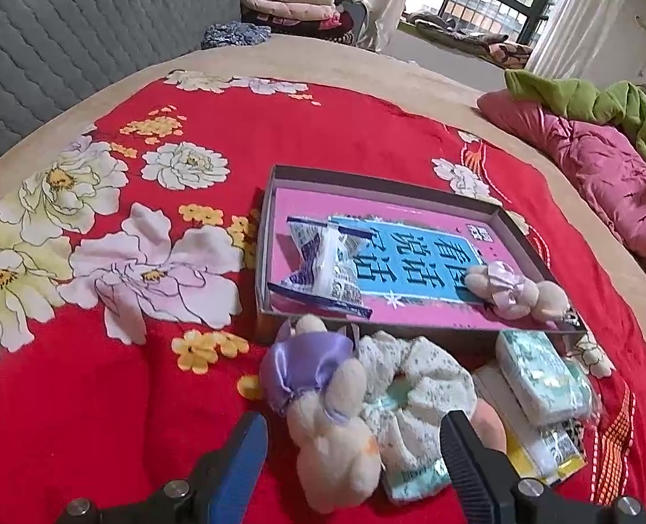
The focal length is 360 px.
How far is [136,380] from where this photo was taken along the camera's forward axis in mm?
192

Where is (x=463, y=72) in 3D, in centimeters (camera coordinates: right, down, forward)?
(110.6, -164.9, 252.9)

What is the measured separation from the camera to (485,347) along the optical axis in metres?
0.257

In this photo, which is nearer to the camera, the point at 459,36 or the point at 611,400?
the point at 611,400

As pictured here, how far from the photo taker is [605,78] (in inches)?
85.57

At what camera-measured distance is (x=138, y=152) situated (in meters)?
0.382

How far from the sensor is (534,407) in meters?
0.188

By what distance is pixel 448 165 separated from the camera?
568 mm

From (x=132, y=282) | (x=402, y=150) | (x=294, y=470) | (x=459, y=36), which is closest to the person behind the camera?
(x=294, y=470)

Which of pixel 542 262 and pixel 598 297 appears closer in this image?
pixel 542 262

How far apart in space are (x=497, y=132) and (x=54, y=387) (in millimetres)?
1170

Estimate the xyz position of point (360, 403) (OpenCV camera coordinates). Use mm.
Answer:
(18, 68, 163)

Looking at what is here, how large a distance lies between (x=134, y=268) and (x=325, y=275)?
15.2cm

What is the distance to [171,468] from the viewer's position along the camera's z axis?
0.158 m

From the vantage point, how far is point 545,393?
0.622 ft

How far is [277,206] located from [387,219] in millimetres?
123

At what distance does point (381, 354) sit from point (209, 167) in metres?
0.304

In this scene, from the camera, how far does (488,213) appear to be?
446 mm

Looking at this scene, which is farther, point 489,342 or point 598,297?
point 598,297

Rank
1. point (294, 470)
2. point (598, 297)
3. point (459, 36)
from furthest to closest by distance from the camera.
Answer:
point (459, 36) > point (598, 297) > point (294, 470)

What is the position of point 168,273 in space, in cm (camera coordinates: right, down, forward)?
(-12.0, 0.5, 25.9)

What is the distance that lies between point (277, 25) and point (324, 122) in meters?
1.428

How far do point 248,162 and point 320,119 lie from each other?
0.676ft
